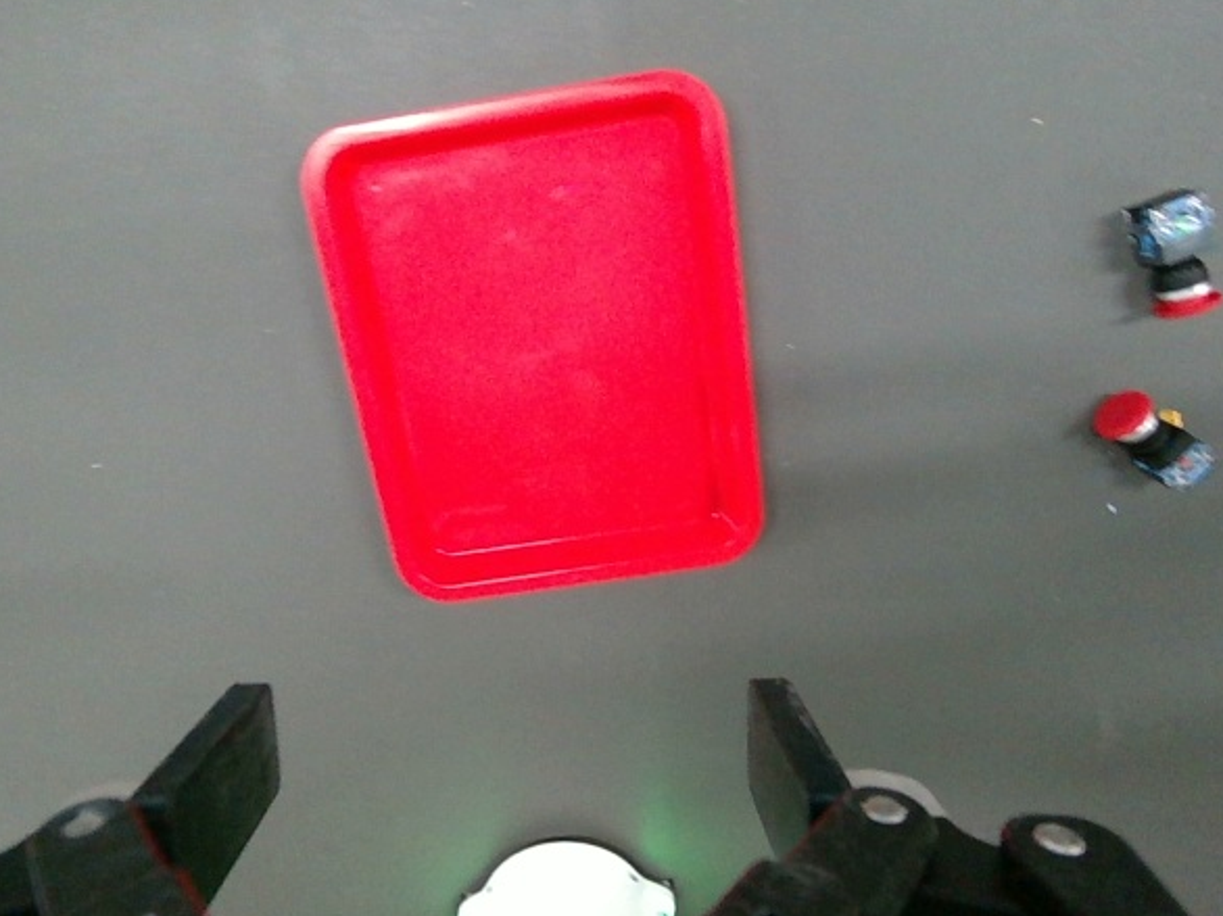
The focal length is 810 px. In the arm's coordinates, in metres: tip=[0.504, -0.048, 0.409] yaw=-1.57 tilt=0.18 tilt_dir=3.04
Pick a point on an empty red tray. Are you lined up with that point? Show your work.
Empty red tray: pixel (537, 336)
Going straight down, the gripper lands at: (562, 357)
Offset right in the picture ≈ -0.017 m
Offset up in the picture ≈ 0.014 m
Picture right, in the arm's axes = (cos(yaw), sin(yaw)) = (cos(-1.57), sin(-1.57)) = (0.001, -1.000)
Picture up, in the arm's axes = (-sin(yaw), cos(yaw)) = (1.000, 0.001)
Move = offset right × picture right + offset up × picture up = -0.017 × (0.001, -1.000) + 0.014 × (1.000, 0.001) = (0.014, 0.017) m
New position = tip + move = (0.504, -0.048) + (0.014, 0.017) = (0.518, -0.031) m
Distance to move = √(0.014² + 0.017²) = 0.022 m
Lined up (within 0.02 m)? 0.022 ≥ 0.02, so no
